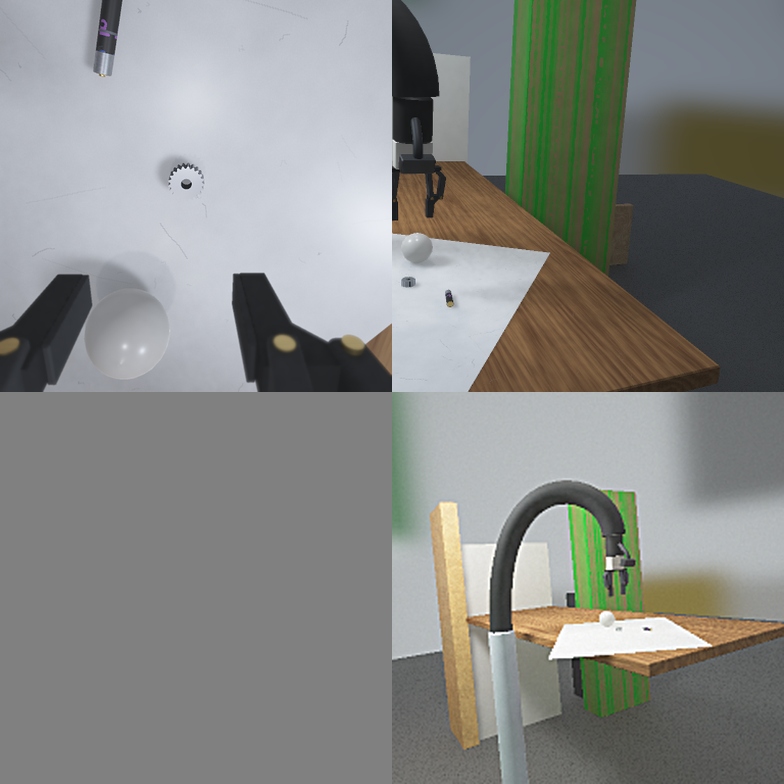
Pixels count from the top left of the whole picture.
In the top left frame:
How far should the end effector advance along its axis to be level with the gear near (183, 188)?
Around 0.108 m to go.
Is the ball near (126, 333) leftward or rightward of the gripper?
Left, I think.
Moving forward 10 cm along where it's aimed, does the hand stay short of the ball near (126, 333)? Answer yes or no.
No.
